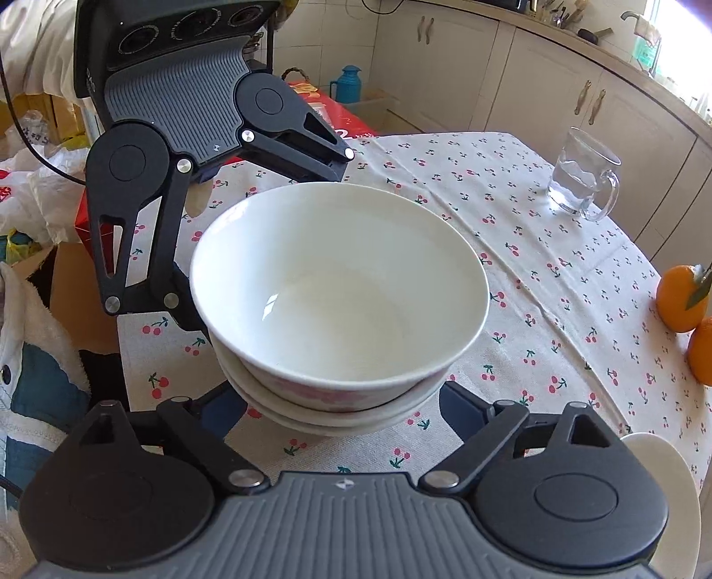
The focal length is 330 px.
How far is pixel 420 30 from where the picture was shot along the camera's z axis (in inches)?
44.43

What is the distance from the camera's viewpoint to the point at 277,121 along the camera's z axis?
0.524ft

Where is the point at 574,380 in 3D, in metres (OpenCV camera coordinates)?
(0.174, 0.057, 0.202)

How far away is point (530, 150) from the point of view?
44.6cm

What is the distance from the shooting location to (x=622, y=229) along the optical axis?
2.594ft

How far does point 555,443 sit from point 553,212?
0.373m

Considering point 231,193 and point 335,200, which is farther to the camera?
point 231,193

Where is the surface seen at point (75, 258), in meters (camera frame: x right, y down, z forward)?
(-0.530, -0.092, 0.489)

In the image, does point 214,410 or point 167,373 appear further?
point 167,373

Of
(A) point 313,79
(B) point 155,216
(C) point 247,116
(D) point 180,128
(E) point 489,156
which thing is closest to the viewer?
(D) point 180,128

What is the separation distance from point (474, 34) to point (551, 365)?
4.580 ft

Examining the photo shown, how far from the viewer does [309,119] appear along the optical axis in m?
0.176

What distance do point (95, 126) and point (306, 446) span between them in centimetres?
91.1

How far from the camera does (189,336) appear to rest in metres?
0.192

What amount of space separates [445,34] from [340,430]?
1598 mm

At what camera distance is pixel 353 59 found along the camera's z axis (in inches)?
57.41

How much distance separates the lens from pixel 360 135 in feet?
1.416

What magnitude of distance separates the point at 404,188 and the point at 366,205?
17.8 cm

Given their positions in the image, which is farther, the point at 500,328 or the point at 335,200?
the point at 500,328

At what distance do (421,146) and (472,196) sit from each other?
0.109 metres

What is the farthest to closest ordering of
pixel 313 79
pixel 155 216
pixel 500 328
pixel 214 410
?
pixel 313 79
pixel 155 216
pixel 500 328
pixel 214 410

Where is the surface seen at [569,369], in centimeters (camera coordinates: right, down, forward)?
(17.2, 4.9, 20.7)

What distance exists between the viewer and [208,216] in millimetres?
260
